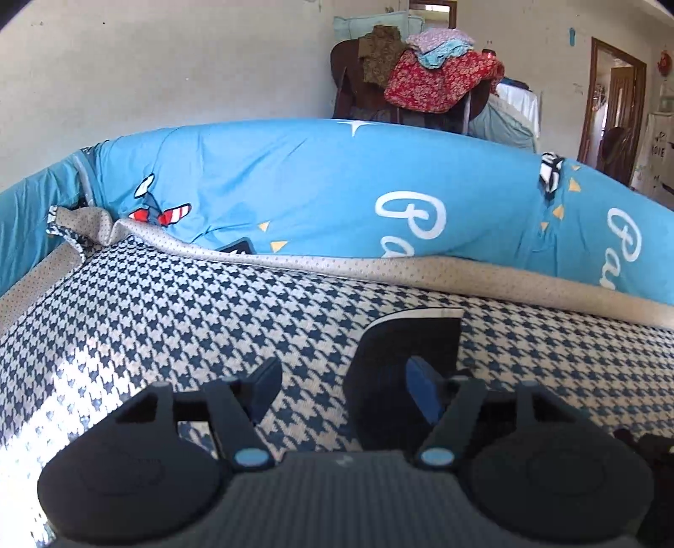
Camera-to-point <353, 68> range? 1.068 m
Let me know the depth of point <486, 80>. 0.895 m
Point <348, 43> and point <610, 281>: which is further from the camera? Point <348, 43>
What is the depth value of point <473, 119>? 1.099 m
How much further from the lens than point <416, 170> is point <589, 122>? 2.178 m
